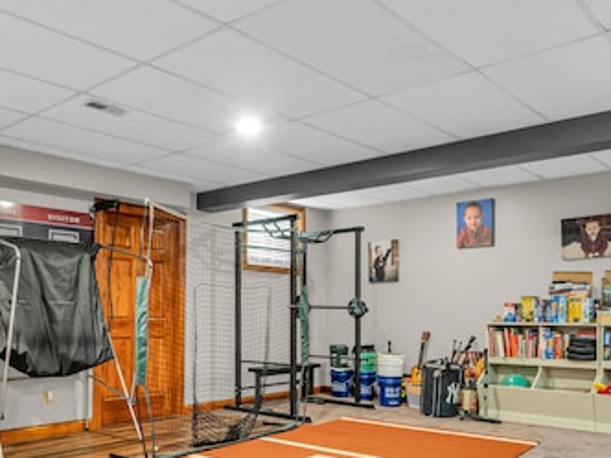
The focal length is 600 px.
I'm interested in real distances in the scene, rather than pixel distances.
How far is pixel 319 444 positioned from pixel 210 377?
2267 mm

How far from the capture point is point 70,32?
302 centimetres

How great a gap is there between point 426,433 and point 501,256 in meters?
2.32

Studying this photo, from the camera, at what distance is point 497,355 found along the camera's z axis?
622 centimetres

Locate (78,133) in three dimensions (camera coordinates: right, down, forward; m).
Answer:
(-1.72, -0.71, 4.56)

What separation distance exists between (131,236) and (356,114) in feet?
9.17

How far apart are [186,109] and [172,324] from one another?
284cm

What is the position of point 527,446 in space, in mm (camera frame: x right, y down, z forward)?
(1752, 1737, 4775)

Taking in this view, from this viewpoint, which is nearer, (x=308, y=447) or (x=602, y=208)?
(x=308, y=447)

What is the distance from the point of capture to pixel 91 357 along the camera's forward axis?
4654 mm

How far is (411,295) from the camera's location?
7.35 m

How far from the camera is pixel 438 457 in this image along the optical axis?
4.34 metres

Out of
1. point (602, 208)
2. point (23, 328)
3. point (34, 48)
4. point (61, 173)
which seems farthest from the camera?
point (602, 208)

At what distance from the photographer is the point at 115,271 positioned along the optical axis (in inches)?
227

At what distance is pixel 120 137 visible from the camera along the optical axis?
15.3 feet

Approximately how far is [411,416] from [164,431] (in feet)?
8.35

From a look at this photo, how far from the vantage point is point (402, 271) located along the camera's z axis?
7.44m

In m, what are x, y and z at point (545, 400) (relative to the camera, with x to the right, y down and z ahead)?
(2.25, 1.64, 5.75)

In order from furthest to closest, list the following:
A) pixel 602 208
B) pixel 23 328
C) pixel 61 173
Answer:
pixel 602 208, pixel 61 173, pixel 23 328

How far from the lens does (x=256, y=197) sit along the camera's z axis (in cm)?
621

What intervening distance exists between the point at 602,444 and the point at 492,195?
9.50 ft

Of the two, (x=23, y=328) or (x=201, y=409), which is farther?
(x=201, y=409)

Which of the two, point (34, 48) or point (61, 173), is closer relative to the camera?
point (34, 48)
